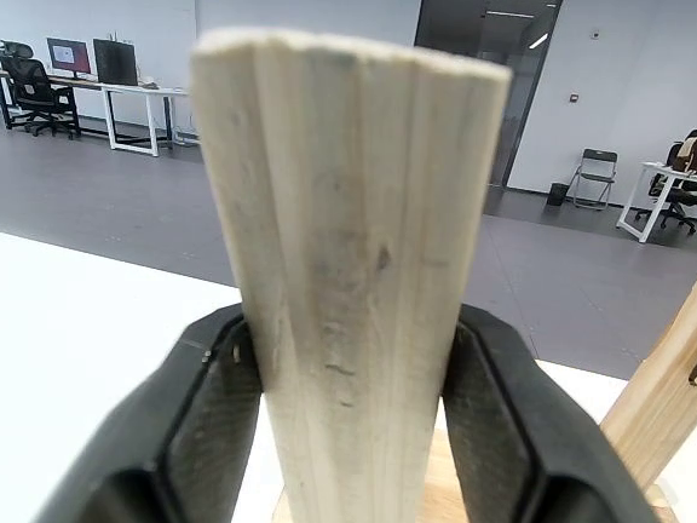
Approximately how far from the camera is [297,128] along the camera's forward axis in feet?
0.19

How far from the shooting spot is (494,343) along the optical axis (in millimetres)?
68

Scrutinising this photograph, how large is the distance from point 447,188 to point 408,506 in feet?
0.30

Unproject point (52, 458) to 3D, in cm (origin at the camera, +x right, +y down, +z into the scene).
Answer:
(-19.0, 12.7, 23.2)

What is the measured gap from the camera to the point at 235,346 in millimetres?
72

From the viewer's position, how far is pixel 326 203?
0.06 m

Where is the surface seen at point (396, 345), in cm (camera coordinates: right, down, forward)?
(1.0, 1.7, 7.2)

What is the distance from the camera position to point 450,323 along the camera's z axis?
0.236 ft

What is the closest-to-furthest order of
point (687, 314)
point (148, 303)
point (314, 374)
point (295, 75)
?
point (295, 75), point (314, 374), point (687, 314), point (148, 303)

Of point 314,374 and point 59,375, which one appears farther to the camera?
point 59,375

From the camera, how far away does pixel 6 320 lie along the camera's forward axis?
0.35 metres

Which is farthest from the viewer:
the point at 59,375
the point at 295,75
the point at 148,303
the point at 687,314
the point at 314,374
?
the point at 148,303

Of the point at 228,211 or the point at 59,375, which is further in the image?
the point at 59,375

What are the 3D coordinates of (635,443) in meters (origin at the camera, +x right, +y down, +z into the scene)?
(0.156, 0.099, 0.191)

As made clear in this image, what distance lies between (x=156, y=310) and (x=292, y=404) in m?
0.37

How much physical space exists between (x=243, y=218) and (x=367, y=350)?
0.03 metres

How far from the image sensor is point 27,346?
1.057 feet

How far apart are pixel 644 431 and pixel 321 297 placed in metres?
0.22

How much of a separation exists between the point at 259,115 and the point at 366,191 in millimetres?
20

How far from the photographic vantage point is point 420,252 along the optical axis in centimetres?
6.4

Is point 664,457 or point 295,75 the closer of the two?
point 295,75

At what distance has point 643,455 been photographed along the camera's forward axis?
191 mm
